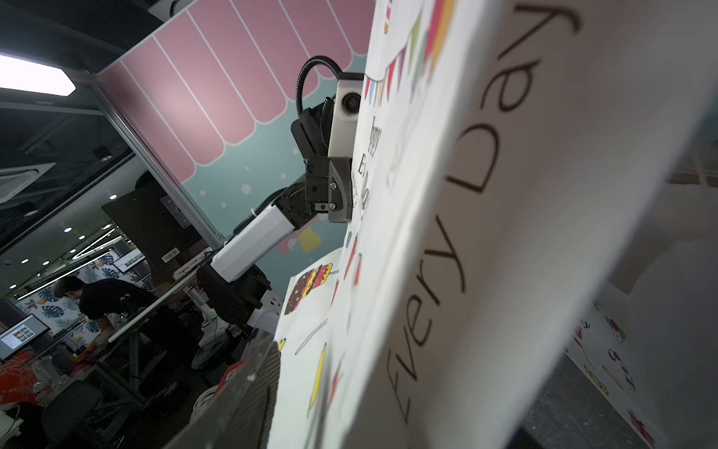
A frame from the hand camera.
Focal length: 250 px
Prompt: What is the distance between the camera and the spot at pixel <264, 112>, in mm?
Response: Estimated at 687 mm.

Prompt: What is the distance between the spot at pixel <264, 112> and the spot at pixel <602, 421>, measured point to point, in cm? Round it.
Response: The distance is about 87 cm.

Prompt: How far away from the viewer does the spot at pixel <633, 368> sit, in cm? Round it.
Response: Close to 26 cm.

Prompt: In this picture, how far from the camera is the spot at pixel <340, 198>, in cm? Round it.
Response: 28 cm or so.

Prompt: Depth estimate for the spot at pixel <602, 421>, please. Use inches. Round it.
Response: Maybe 14 in.

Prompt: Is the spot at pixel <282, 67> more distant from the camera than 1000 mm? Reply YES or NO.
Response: NO

